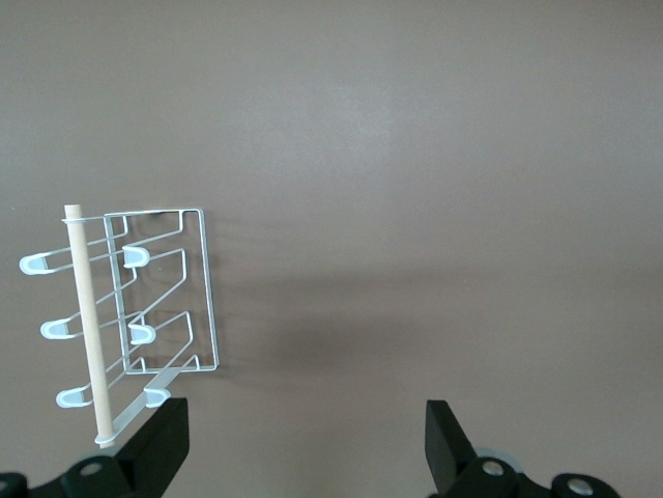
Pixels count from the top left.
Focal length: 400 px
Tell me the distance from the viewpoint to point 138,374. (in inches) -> 22.1 in.
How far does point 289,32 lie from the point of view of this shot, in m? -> 0.499 m.
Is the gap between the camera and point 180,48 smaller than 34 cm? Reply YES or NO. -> NO.
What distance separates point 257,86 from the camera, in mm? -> 510 mm.
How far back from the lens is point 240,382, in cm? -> 57.5 cm.
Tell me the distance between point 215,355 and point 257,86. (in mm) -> 367 mm.
